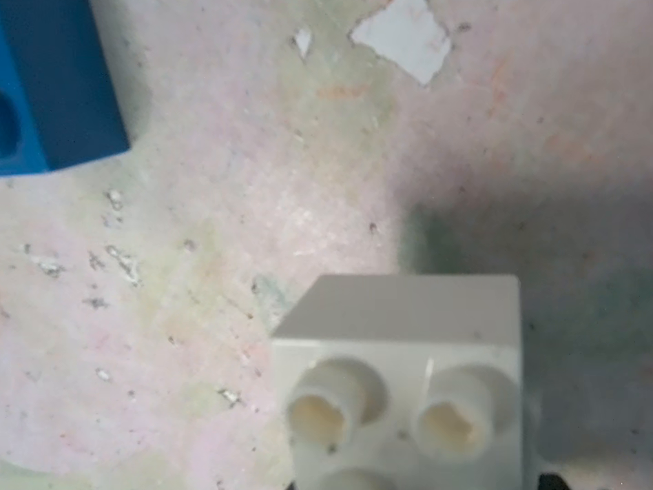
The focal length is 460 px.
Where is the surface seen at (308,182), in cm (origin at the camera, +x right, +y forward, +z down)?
(-0.3, 9.6, -1.2)

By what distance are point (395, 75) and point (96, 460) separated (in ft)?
0.435

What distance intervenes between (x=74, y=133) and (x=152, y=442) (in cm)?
8.1

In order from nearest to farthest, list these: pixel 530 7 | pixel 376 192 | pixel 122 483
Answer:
pixel 530 7
pixel 376 192
pixel 122 483

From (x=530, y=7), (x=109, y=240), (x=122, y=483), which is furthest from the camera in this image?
(x=122, y=483)

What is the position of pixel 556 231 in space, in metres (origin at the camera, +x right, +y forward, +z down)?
(0.043, 0.081, -0.002)

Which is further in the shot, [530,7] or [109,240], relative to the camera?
[109,240]

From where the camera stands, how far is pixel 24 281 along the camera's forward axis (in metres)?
0.133

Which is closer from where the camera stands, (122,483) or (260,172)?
(260,172)

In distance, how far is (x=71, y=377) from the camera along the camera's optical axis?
5.52 inches

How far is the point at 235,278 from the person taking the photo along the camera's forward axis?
110 mm

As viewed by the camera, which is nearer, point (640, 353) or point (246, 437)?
point (640, 353)

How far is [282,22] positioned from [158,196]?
1.80 inches

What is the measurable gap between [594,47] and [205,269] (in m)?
0.090

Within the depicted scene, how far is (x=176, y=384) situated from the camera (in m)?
0.128

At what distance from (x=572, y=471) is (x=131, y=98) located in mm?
120

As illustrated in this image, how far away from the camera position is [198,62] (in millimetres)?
95

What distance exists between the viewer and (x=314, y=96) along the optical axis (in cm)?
8.9

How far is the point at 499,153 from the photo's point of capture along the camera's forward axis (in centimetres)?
8.0

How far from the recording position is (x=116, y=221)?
0.116 meters

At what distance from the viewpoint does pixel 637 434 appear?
88 millimetres

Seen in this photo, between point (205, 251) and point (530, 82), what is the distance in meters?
0.076

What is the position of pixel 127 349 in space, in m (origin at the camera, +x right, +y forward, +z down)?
(-0.048, 0.129, 0.024)
